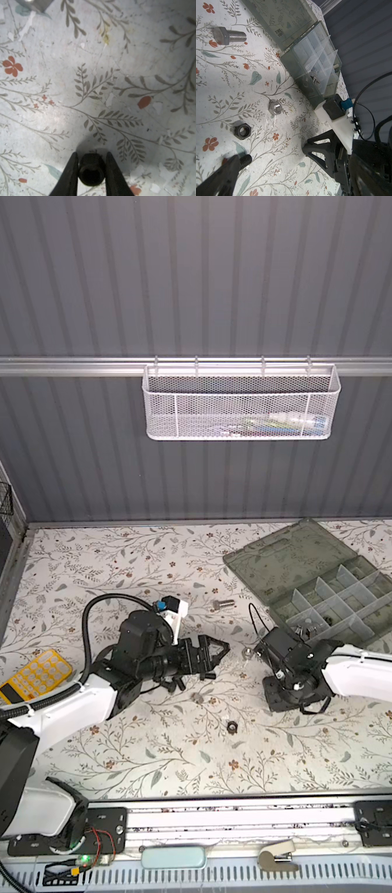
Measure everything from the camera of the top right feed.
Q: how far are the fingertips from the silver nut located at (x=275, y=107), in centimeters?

Looks like 13.5 centimeters.

